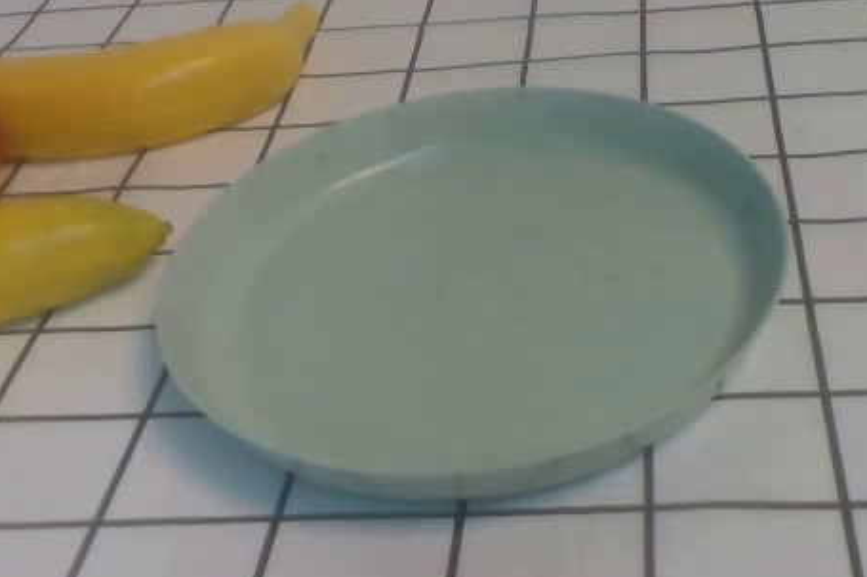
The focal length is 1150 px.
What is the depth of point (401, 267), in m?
0.38
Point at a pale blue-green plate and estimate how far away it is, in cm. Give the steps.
Location: (469, 294)
Endpoints: (167, 356), (784, 233)
Size in pixels = √((784 - 167)² + (356 - 233)²) = 629 px
Real size ≈ 18.8 cm
Depth = focal length × real size / size in pixels = 1150 × 18.8 / 629 = 34.4 cm
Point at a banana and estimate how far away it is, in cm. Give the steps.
Location: (161, 92)
Endpoints: (143, 41), (160, 143)
Size in pixels = √((160 - 143)² + (143 - 41)²) = 103 px
Real size ≈ 3.9 cm
Depth = focal length × real size / size in pixels = 1150 × 3.9 / 103 = 43.5 cm
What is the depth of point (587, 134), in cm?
42.8
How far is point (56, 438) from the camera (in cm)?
34.0
